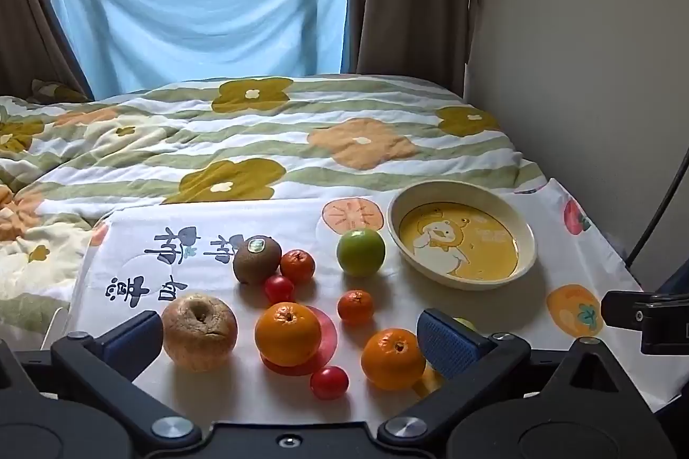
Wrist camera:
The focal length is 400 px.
Question: What's the minimum gripper opening that fits around the kiwi? (Unit: m)
Answer: 0.049 m

Question: Tell me the distance from the camera to the cherry tomato. (Unit: m)
Answer: 0.316 m

Question: Can you see whether the kiwi or the wrinkled apple is farther from the camera?
Answer: The kiwi

Question: what depth is the flowered quilt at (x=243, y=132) at
(Unit: m)
Answer: 1.109 m

